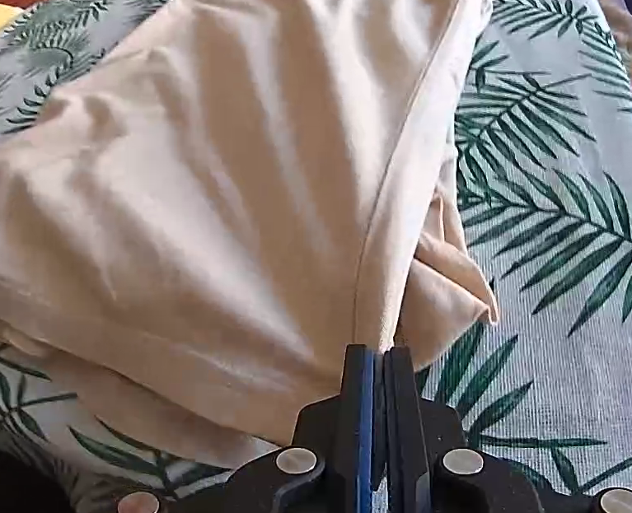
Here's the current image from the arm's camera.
I'm checking: the spot at (53, 324) further than 0.3 m from the camera?
no
When you look at this picture and think about how far things are from the camera, which would you say is nearer, the spot at (519, 376) or the spot at (106, 397)?
spot at (519, 376)
In this image, which is closer: the spot at (553, 192) or the spot at (529, 303)?
spot at (529, 303)
what is distance of the spot at (507, 294) to the camera
Report lengths in m. Leave out the unit.
0.169
I want to know how far the spot at (167, 482) is from the camera. Report lengths in m. Leave out the unit.
0.158
Checking: how far is the spot at (529, 303) from the spot at (53, 324)? Report lengths in m. Leave out the unit.
0.182
